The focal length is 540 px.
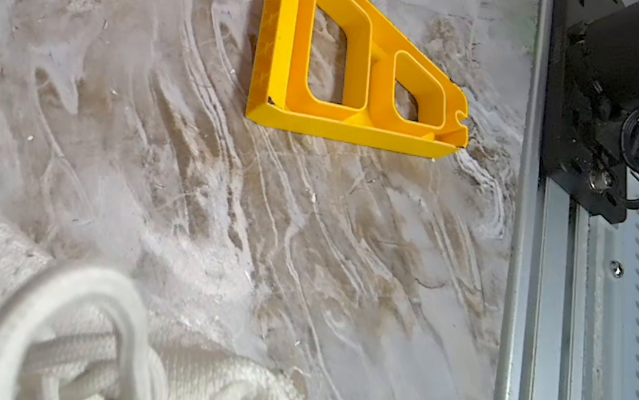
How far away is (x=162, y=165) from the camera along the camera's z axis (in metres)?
0.206

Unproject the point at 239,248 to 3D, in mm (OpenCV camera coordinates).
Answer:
(-33, 19, 223)

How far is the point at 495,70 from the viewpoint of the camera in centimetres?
39.4

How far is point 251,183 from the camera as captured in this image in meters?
0.235

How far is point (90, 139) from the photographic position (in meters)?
0.186

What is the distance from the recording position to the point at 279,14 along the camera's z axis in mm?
250

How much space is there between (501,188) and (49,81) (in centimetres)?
27.0

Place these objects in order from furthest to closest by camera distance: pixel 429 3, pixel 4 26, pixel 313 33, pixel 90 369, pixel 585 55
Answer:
pixel 585 55 > pixel 429 3 > pixel 313 33 > pixel 4 26 > pixel 90 369

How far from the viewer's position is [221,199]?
0.223 meters

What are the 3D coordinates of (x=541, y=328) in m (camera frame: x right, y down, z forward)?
(0.110, 0.063, 0.353)

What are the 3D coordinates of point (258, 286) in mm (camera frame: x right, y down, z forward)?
(-26, 33, 226)

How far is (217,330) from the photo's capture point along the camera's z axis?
20.8cm

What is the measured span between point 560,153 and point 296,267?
0.727ft

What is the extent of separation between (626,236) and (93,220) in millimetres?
377

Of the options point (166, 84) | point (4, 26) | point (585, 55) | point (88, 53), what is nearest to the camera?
point (4, 26)

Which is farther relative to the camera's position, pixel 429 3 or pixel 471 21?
pixel 471 21

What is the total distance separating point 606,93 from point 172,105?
32.5cm

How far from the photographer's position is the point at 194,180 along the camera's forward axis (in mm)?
215

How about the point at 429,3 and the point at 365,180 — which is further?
the point at 429,3

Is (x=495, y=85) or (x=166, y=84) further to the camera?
(x=495, y=85)

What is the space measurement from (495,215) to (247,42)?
176mm

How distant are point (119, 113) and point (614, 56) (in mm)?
348

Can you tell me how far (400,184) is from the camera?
0.994 ft
